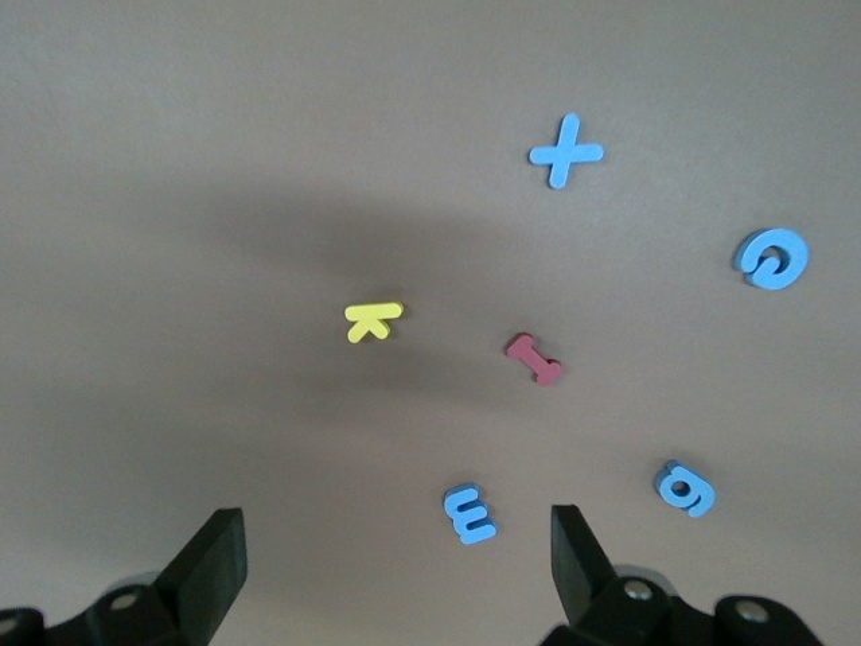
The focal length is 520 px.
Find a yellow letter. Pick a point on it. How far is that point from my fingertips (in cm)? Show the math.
Where the fingertips would meet: pixel (399, 514), depth ≈ 16.4 cm
Yellow letter: pixel (373, 322), depth ≈ 30.3 cm
Forward = object depth − fingertip depth = 30.3 − 16.4 = 13.9 cm
Right of the fingertips ≈ -2.4 cm
Down from the fingertips ≈ -6.1 cm
Distance = √(forward² + right² + down²) = √(13.9² + (-2.4)² + (-6.1)²) = 15.4 cm
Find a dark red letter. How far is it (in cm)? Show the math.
Position in the image: (534, 358)
Edge pixels: (512, 339), (555, 380)
Size in pixels = √((555 − 512)² + (380 − 339)²) = 59 px
Actual size ≈ 3.4 cm
Depth = focal length × actual size ÷ size in pixels = 520 × 3.4 ÷ 59 = 30.0 cm
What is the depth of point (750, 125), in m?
0.263
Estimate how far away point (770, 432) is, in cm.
29.8
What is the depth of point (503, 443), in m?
0.318
